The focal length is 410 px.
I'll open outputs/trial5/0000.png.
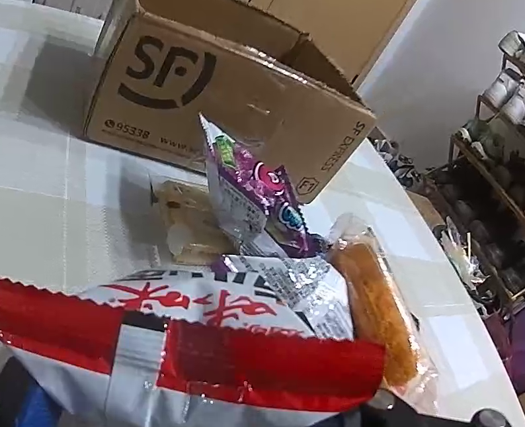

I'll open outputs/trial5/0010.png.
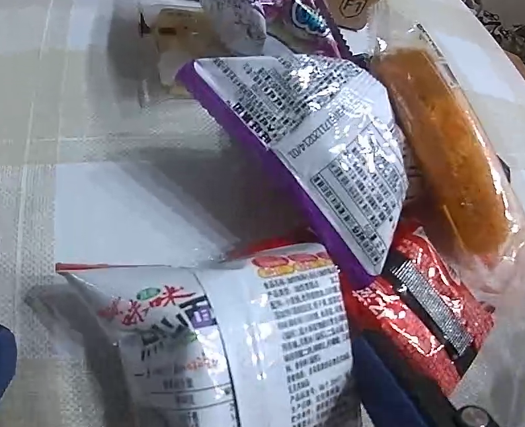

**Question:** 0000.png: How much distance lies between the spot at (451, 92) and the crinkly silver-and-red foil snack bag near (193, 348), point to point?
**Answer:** ~3.012 m.

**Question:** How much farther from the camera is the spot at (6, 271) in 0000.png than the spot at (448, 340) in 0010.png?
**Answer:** 0.035 m.

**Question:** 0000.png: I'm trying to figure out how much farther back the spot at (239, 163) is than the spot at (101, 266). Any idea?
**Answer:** ~0.034 m.

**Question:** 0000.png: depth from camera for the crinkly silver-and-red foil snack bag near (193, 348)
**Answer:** ~0.085 m.

